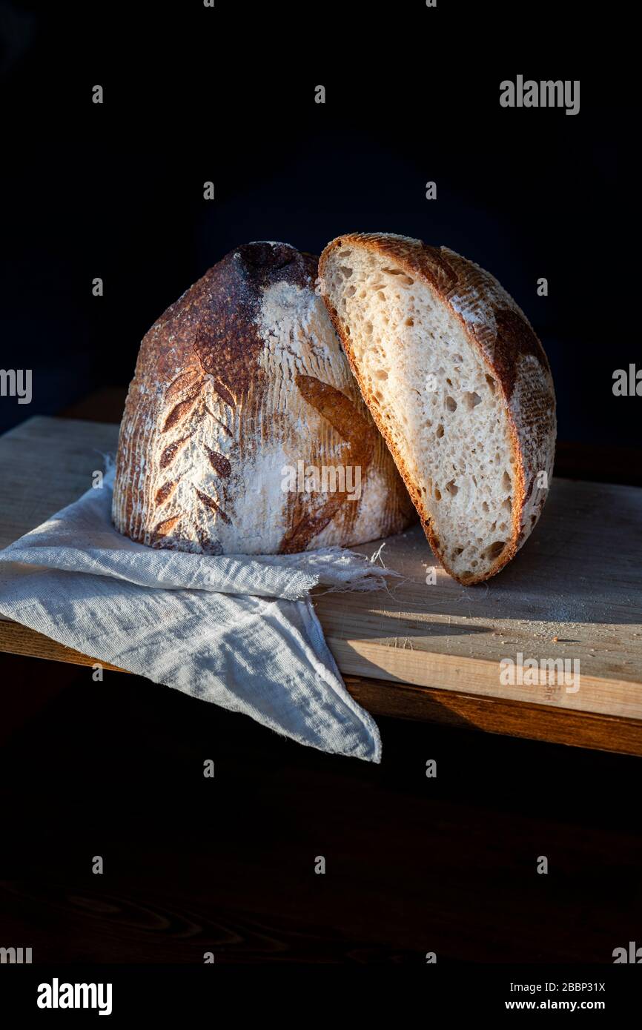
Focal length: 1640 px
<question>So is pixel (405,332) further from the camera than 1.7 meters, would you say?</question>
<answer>no</answer>
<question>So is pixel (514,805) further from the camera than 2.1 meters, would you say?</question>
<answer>no</answer>
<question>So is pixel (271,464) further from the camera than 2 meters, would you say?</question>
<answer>no</answer>
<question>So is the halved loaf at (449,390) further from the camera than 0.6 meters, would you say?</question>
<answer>yes</answer>
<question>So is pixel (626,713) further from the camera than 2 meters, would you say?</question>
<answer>no</answer>
